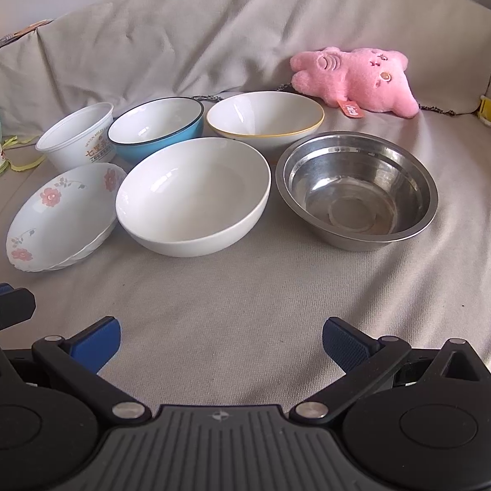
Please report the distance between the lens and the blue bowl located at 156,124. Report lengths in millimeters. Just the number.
454
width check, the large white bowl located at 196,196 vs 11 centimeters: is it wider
Yes.
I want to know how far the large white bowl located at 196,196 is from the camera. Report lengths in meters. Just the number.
0.369
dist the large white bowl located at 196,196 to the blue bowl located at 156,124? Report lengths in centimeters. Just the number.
17.0
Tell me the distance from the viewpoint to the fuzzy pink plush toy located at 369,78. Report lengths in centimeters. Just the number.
44.4
